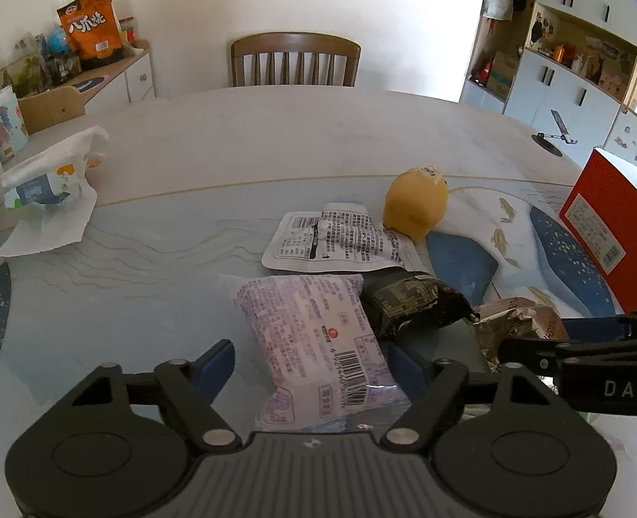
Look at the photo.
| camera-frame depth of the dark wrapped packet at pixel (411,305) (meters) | 0.159 |
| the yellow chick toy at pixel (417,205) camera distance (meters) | 0.223 |
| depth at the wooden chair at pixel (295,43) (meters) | 0.899 |
